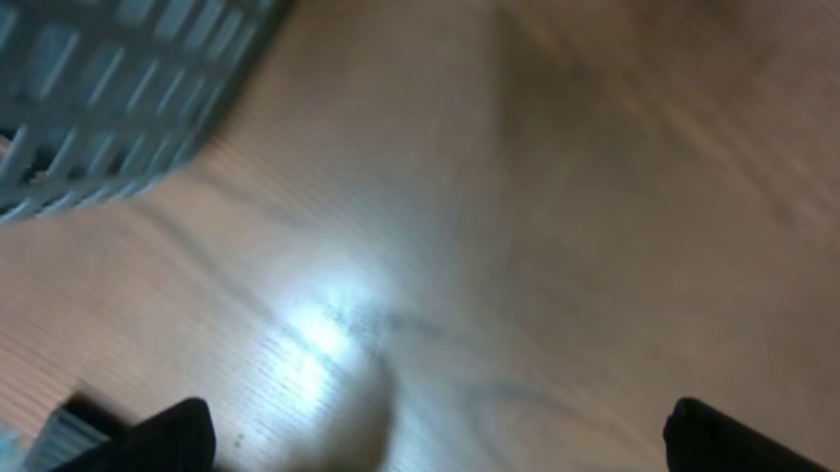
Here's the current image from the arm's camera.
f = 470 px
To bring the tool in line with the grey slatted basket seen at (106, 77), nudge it left.
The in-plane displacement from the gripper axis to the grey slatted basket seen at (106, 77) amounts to 0.12 metres to the left and 0.06 metres up.
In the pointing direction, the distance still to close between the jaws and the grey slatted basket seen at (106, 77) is 0.12 metres.
